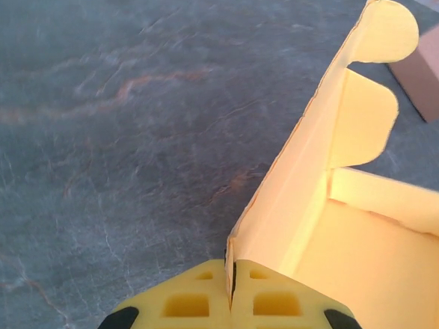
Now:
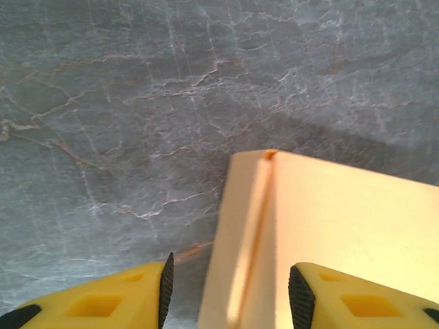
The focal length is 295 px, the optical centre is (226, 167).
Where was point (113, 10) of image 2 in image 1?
[171, 253]
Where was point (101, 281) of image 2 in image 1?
on the gripper
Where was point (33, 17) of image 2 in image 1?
[119, 273]
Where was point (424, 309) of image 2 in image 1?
on the gripper
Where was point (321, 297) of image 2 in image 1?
on the gripper
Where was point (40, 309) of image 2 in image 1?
on the gripper
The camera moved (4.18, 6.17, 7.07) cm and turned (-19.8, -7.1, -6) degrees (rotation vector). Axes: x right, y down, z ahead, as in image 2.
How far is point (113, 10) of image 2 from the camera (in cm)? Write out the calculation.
In image 1: (171, 253)
Lens distortion: small
With the camera's turn undone = (171, 253) rotated by (19.8, 7.1, 6) degrees = (207, 144)
Disparity in y = 144 − 10 = 134 px
Pixels from centre = 144 − 167 = -23 px
Depth = (focal length × move down − pixels from centre × move ahead) / disparity = (295 × 6.17 − (-23) × 7.07) / 134 = (1820.15 − (-162.61)) / 134 = 1982.76 / 134 = 14.8 cm
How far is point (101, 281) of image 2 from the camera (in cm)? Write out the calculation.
In image 1: it moves with the camera, so can't triangulate
Depth by eye ≈ 7.6 cm
